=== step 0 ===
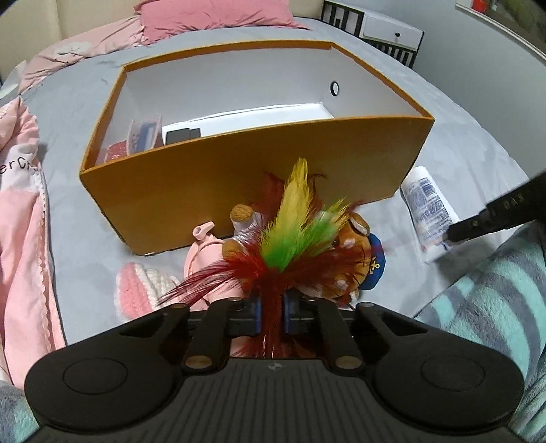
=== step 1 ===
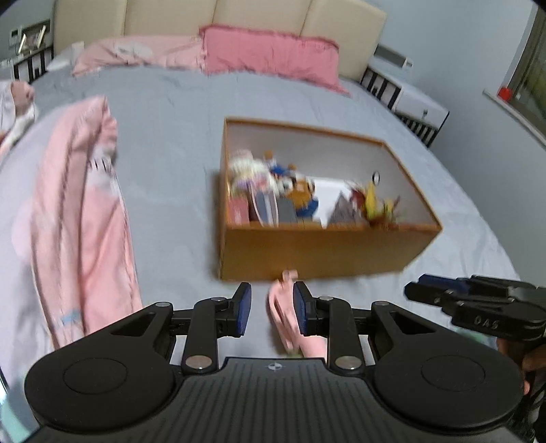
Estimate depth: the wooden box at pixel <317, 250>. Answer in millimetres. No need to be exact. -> Approx. 293 millimetres.
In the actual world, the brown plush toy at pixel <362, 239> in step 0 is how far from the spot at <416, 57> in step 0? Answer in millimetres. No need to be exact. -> Approx. 1656 millimetres.
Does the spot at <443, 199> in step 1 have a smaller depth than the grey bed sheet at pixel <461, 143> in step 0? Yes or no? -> No.
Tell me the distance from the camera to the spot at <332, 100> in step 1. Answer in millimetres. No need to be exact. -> Approx. 919 millimetres.
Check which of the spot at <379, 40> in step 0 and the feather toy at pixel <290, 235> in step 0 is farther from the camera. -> The spot at <379, 40> in step 0.
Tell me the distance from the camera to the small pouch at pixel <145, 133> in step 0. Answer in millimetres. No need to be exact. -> Approx. 178 millimetres.
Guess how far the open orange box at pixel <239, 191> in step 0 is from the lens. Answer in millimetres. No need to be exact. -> Approx. 196 millimetres.
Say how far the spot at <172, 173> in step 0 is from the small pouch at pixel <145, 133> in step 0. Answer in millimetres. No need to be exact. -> Approx. 57 millimetres.
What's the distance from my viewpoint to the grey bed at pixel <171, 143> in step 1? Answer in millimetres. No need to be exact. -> Approx. 493 millimetres.
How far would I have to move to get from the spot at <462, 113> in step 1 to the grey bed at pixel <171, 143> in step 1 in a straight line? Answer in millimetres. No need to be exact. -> Approx. 1715 millimetres.
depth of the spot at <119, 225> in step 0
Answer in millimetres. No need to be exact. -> Approx. 182 millimetres.
